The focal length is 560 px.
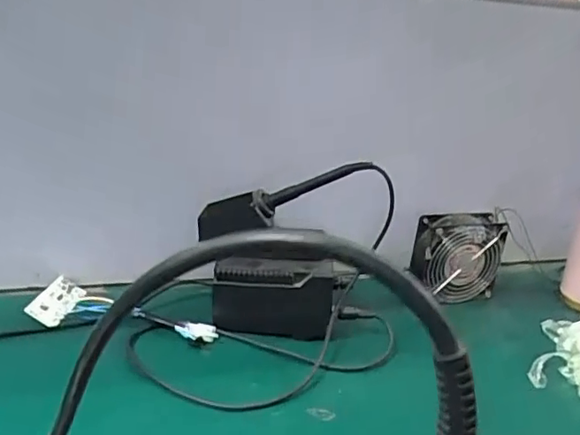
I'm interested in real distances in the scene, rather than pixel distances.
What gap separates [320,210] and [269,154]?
0.150 m

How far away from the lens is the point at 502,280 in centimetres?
88.5

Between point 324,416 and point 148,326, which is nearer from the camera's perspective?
point 324,416

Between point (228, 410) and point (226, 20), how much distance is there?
1.271 feet

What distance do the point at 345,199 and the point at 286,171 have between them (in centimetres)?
9.9

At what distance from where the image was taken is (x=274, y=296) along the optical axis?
0.651 metres

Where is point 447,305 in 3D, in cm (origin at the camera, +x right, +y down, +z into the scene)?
(22.2, 12.4, 79.1)

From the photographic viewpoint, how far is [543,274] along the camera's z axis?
90.5 centimetres

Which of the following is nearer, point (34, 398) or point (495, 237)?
point (34, 398)

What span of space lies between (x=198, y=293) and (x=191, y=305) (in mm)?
19

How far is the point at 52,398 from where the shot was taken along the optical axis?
544 millimetres

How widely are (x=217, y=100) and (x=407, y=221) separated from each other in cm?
38.3

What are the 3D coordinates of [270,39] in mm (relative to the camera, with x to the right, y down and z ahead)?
(-11, -103, 324)

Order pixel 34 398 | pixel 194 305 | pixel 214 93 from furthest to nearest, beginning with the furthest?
pixel 194 305, pixel 34 398, pixel 214 93

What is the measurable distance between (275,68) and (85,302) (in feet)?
1.431

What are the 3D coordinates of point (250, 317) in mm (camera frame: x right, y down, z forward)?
(-47, 119, 666)

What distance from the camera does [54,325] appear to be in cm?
65.3

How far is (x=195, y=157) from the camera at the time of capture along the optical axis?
22.05 inches

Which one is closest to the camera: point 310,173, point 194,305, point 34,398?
point 34,398

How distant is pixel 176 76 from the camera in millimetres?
406

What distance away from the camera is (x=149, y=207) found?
65.1 cm

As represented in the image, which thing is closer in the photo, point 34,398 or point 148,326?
point 34,398

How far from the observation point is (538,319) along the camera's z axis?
30.58 inches
